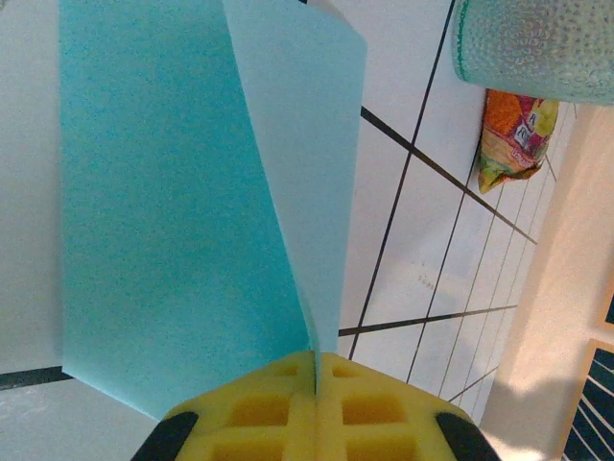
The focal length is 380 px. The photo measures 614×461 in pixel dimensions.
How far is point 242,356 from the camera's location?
0.132m

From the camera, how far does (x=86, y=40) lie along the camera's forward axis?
3.08 inches

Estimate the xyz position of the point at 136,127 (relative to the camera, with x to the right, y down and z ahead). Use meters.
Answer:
(-0.039, -0.025, 0.088)

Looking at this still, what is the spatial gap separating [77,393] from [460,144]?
0.788 ft

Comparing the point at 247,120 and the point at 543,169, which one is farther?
the point at 543,169

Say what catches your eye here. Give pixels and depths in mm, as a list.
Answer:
- cup [537,49]: 176 mm
- light teal paper [182,221]: 103 mm

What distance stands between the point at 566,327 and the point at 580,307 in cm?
3.9

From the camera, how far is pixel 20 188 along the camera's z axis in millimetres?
77

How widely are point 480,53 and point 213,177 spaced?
0.548 ft

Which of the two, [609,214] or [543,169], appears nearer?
[543,169]

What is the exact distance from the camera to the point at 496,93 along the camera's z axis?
253mm

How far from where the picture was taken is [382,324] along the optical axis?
226 mm

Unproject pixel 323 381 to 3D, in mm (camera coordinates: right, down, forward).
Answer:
(4, 29, 74)

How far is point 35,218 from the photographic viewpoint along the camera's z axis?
0.080 meters

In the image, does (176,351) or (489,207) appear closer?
(176,351)

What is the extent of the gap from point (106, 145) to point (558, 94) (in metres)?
0.204

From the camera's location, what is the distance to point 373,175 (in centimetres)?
17.7

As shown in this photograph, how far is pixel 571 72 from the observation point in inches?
6.78
